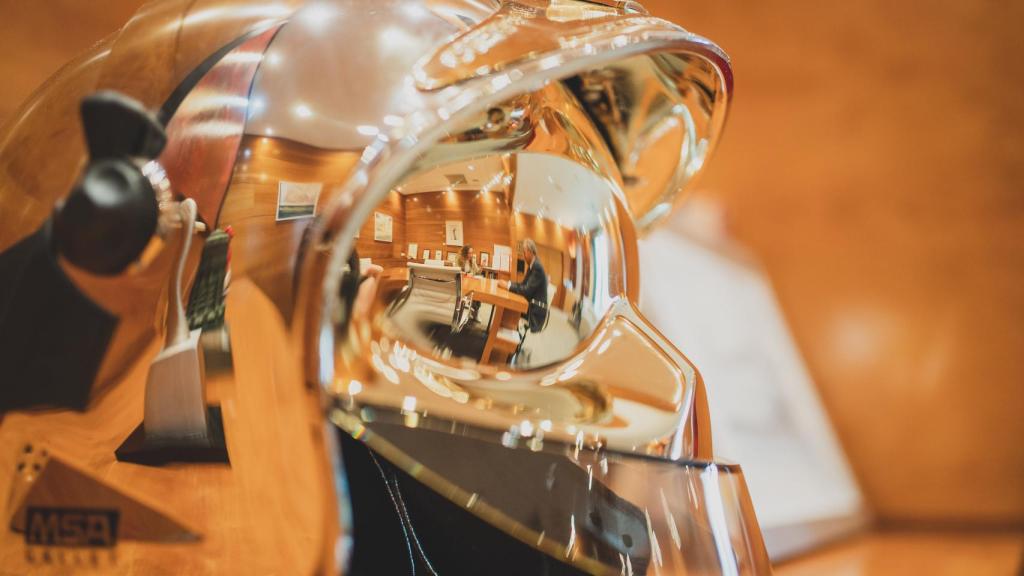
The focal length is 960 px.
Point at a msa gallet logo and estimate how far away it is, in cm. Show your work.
Location: (72, 527)
Edges: (26, 526), (117, 528)
Size in pixels = sqrt((117 - 26)^2 + (528 - 526)^2) = 91 px
Actual size ≈ 2.8 cm
Depth = focal length * actual size / size in pixels = 960 * 2.8 / 91 = 29.5 cm
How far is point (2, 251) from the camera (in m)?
0.30
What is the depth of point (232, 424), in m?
0.28
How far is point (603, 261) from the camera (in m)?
0.35
